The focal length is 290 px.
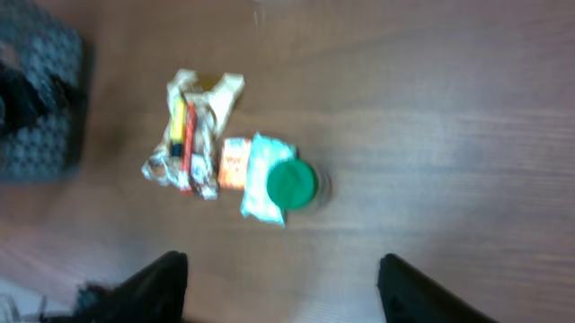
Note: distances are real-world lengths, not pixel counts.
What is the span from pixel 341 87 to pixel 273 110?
0.385 ft

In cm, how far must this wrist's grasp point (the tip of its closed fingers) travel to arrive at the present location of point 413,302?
4.0

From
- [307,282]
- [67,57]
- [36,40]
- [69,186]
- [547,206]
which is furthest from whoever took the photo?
[69,186]

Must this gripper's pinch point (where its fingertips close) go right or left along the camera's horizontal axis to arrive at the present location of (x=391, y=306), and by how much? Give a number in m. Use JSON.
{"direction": "right", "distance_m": 0.031}

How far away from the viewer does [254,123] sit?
0.50 m

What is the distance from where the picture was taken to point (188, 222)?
1.727ft

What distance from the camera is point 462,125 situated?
1.232 feet

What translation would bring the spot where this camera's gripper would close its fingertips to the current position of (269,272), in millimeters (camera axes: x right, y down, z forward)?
(-23, 140, 358)

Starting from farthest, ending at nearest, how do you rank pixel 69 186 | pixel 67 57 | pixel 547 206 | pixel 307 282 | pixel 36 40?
pixel 69 186 → pixel 67 57 → pixel 36 40 → pixel 307 282 → pixel 547 206

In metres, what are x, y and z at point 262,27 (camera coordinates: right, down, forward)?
(-0.039, -0.238, 0.520)

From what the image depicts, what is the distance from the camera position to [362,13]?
1.477 feet

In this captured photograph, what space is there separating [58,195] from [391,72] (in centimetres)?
76.8

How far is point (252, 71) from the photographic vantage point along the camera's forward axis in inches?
20.30

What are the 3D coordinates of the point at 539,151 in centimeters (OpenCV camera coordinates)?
(30.1, -1.1, 34.0)

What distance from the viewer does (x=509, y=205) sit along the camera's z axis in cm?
34.4

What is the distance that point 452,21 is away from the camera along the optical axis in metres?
0.40

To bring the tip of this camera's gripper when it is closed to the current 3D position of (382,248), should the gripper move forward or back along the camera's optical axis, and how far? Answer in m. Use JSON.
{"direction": "forward", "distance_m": 0.299}

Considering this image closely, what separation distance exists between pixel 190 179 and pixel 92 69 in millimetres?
442

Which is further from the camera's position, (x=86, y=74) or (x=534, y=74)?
(x=86, y=74)

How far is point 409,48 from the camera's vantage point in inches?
16.33

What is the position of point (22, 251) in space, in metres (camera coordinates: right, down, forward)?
(-0.644, 0.225, 0.710)

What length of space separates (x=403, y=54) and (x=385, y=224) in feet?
0.80

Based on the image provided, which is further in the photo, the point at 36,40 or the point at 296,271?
the point at 36,40

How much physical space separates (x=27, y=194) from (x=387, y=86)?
34.90 inches

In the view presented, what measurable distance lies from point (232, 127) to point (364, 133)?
229mm

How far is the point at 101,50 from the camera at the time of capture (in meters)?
0.69
